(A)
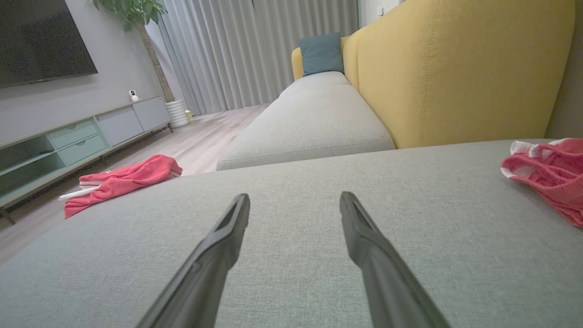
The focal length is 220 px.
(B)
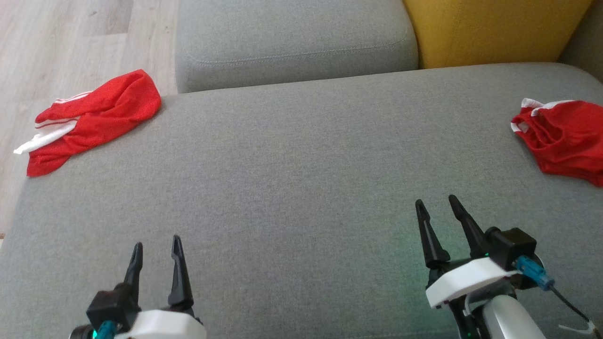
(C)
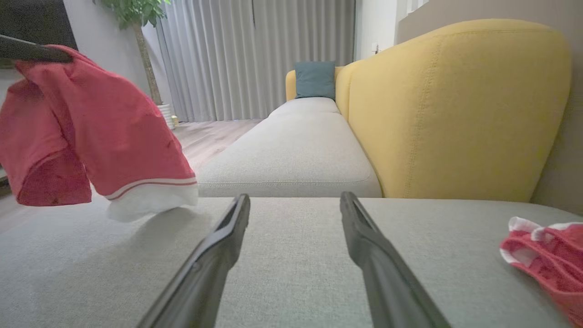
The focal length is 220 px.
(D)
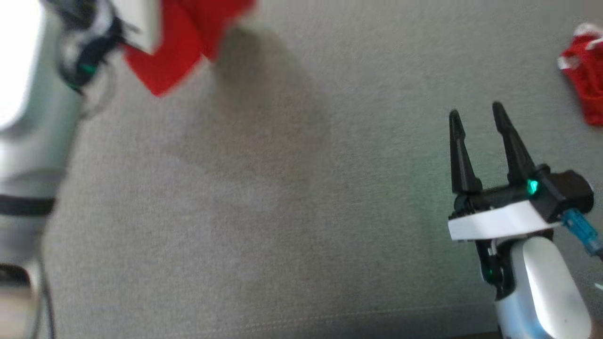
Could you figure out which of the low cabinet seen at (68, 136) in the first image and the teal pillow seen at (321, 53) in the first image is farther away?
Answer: The teal pillow
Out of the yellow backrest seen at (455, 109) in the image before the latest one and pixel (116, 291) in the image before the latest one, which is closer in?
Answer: Pixel (116, 291) in the image before the latest one
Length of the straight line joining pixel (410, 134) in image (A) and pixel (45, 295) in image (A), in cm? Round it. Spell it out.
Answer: Seventy-four centimetres
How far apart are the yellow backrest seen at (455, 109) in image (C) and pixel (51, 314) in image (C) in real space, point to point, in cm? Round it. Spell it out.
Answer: Sixty-seven centimetres
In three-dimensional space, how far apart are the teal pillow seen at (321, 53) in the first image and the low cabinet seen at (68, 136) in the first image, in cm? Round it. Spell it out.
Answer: Two hundred fifty-four centimetres
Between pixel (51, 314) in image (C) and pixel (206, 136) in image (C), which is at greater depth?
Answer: Pixel (206, 136) in image (C)
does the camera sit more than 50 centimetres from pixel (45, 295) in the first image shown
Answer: No
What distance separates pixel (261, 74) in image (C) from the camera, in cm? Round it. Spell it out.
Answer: Three hundred fifty centimetres
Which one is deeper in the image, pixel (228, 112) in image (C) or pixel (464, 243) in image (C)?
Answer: Pixel (228, 112) in image (C)
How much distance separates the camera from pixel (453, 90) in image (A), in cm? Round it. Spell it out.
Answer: Forty-seven centimetres
